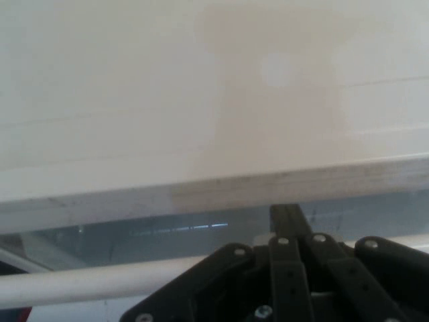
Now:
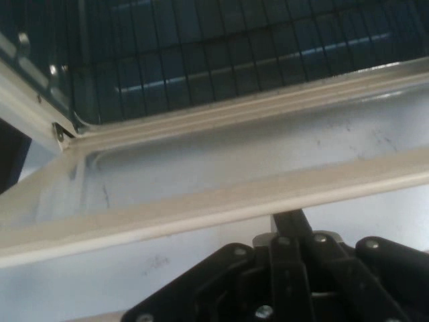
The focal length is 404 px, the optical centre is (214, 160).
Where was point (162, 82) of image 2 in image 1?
[169, 230]
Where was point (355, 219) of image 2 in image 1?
out of view
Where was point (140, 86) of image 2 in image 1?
[150, 233]
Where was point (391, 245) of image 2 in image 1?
on the gripper
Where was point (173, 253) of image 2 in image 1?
out of view
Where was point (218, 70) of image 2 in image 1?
[217, 226]
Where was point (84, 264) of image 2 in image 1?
out of view
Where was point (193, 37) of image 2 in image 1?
hidden
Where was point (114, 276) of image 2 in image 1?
out of view
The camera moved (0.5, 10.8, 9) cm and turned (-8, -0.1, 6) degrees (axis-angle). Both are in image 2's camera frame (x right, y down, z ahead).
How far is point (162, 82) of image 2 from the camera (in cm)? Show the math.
Same point in image 1: (169, 230)
Lens distortion: small
Corrected for the turn = (169, 230) rotated by (8, 0.1, -6) degrees = (175, 177)
Disparity in y = 177 - 82 = 95 px
Pixels from centre = 177 - 160 = 17 px
Depth = (focal length * move down - pixels from centre * move ahead) / disparity = (404 * 10.8 - 17 * 9) / 95 = (4363.2 - 153) / 95 = 4210.2 / 95 = 44.3 cm
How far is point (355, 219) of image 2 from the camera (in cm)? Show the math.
Same point in image 1: out of view, so can't triangulate
Estimated depth ~ 38.6 cm
